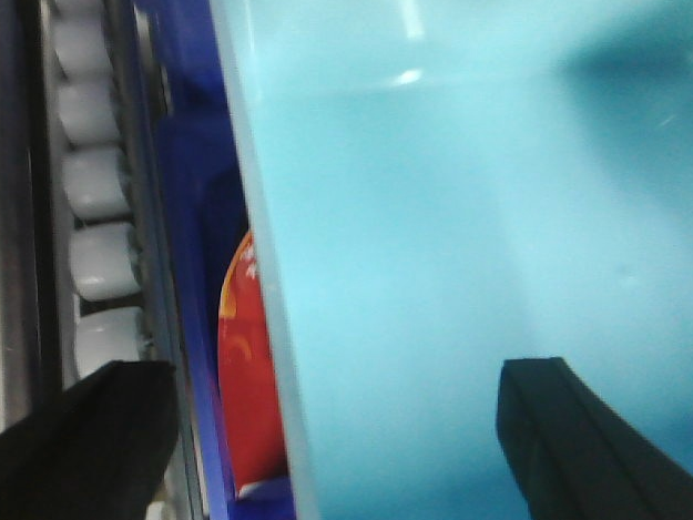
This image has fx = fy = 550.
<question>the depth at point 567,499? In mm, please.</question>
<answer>Maybe 79 mm.</answer>
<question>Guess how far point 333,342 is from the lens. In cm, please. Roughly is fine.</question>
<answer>It's 23 cm away.</answer>
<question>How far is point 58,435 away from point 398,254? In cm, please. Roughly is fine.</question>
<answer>Best guess: 16 cm.</answer>
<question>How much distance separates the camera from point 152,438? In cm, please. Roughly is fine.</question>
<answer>Its depth is about 10 cm.</answer>
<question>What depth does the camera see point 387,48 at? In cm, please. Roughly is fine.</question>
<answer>Maybe 23 cm.</answer>
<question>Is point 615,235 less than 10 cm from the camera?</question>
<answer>No</answer>
